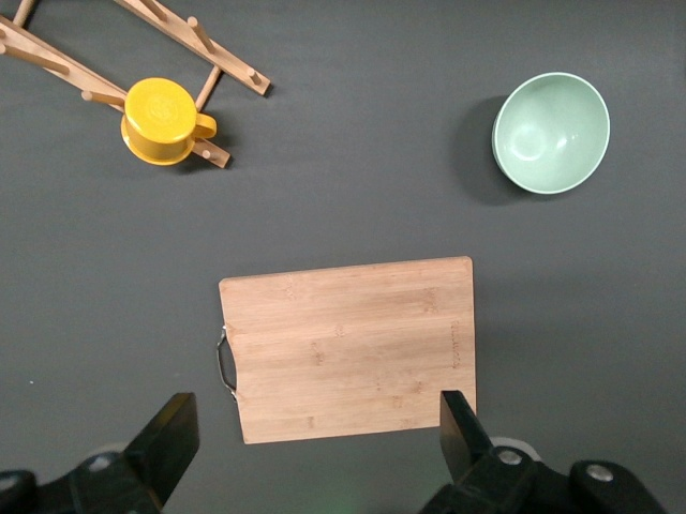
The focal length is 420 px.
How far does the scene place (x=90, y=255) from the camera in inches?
21.09

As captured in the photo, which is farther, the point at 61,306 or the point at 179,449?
the point at 61,306

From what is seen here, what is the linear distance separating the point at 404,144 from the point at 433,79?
8.4 cm

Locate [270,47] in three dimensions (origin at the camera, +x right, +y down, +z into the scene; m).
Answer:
(-0.091, -0.257, 0.495)

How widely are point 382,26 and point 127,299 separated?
474 mm

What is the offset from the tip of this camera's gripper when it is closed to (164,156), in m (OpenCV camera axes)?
(-0.187, -0.176, 0.286)

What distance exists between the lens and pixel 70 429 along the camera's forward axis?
1.906ft

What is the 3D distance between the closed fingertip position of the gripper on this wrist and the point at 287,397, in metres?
0.429

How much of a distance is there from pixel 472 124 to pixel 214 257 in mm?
369

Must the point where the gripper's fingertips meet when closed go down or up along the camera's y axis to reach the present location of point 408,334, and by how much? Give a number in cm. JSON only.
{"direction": "down", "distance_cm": 3.5}

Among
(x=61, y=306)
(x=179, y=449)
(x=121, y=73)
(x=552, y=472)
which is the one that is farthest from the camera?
(x=61, y=306)

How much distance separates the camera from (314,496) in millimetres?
612

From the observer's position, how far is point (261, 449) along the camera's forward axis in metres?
0.595

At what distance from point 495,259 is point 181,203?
16.35 inches

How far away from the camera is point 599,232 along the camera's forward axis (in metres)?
0.549

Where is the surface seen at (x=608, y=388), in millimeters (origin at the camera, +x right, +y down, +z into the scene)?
(377, 182, 593)

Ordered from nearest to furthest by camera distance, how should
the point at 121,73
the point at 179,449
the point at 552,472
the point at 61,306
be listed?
the point at 552,472
the point at 179,449
the point at 121,73
the point at 61,306

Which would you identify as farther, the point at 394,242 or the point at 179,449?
the point at 394,242

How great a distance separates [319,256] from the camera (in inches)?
21.44

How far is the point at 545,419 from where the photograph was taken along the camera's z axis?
59.9cm

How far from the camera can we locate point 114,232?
53.1cm

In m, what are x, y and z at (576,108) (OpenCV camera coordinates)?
(0.272, -0.181, 0.487)

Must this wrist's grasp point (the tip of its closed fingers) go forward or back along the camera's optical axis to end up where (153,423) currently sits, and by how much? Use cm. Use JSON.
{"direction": "back", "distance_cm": 3.9}

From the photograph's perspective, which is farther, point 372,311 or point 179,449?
point 372,311

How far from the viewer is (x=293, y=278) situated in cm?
53.6

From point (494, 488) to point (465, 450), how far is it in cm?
2.6

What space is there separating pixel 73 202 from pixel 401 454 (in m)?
0.561
